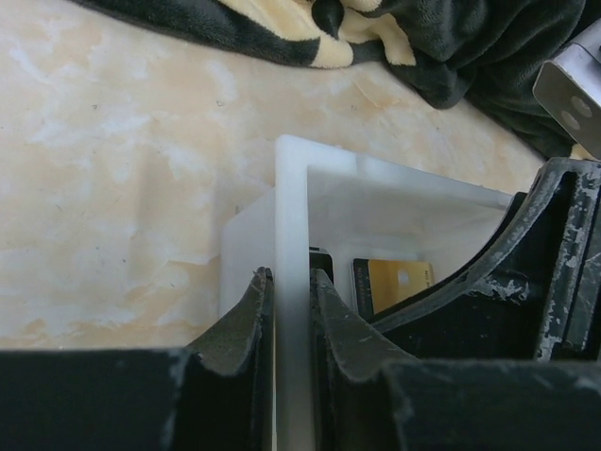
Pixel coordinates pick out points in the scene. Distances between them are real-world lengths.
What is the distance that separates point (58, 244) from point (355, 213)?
127mm

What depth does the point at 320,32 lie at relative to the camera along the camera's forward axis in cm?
25.5

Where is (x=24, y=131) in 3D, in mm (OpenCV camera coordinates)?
(-115, -39, 166)

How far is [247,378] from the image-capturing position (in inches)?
2.39

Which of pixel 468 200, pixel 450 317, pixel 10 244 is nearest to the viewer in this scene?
pixel 450 317

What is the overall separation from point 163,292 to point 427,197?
12.2cm

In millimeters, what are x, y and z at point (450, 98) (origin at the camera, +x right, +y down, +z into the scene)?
(119, -101, 325)

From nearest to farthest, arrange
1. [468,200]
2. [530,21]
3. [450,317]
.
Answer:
[450,317] < [468,200] < [530,21]

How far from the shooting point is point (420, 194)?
0.173 metres

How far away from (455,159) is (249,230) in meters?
0.217

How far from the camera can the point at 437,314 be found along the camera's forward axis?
0.133 metres

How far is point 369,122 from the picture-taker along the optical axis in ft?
0.937

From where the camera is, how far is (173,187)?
0.195 meters

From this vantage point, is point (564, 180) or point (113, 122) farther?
point (113, 122)

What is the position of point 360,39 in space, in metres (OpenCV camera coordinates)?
(0.042, -0.130, 0.284)

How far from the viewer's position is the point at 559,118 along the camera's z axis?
0.169 m

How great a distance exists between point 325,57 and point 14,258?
0.205 m

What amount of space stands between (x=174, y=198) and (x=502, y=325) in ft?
0.482

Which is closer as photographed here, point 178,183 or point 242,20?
point 178,183

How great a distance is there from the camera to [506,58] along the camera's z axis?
0.292 meters

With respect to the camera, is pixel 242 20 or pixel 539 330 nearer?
pixel 539 330

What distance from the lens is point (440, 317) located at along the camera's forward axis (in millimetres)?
132

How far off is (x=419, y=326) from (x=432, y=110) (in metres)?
0.244
